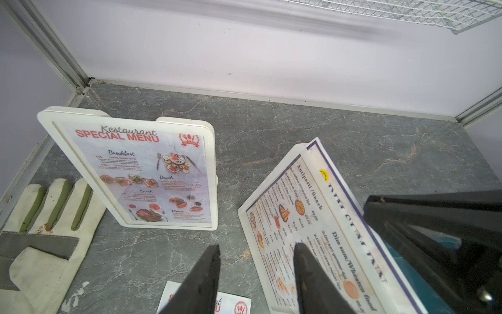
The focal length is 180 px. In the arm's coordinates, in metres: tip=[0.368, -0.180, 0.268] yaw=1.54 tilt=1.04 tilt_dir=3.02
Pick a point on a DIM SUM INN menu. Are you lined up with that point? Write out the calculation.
DIM SUM INN menu: at (302, 206)
Going straight down, the gripper lands at: (231, 267)
Error right in the image ≈ 0.062 m
Error up in the image ≈ 0.046 m
Image right, in the arm's axes = (cos(yaw), sin(yaw)) = (cos(1.54), sin(1.54)) = (0.031, 1.000)
Image up, in the arm's axes = (-sin(yaw), cos(yaw)) = (-1.000, 0.031)
Move = error right × image right + error up × image up = 0.062 × (0.031, 1.000) + 0.046 × (-1.000, 0.031) = (-0.044, 0.063) m
Goal = tip + move = (0.368, -0.180) + (-0.044, 0.063) = (0.324, -0.117) m
Distance to move = √((-0.044)² + 0.063²) = 0.077 m
Lined up (within 0.02 m)? 0.077 ≥ 0.02, so no
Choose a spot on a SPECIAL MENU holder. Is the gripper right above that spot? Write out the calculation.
SPECIAL MENU holder: at (145, 164)
Going straight down, the gripper lands at: (231, 267)
Error right in the image ≈ -0.117 m
Error up in the image ≈ 0.097 m
Image right, in the arm's axes = (cos(yaw), sin(yaw)) = (cos(1.54), sin(1.54)) = (0.031, 1.000)
Image up, in the arm's axes = (-sin(yaw), cos(yaw)) = (-1.000, 0.031)
Move = error right × image right + error up × image up = -0.117 × (0.031, 1.000) + 0.097 × (-1.000, 0.031) = (-0.101, -0.114) m
Goal = tip + move = (0.368, -0.180) + (-0.101, -0.114) = (0.267, -0.294) m
Distance to move = √((-0.101)² + (-0.114)²) = 0.152 m
Lined up (within 0.02 m)? 0.152 ≥ 0.02, so no
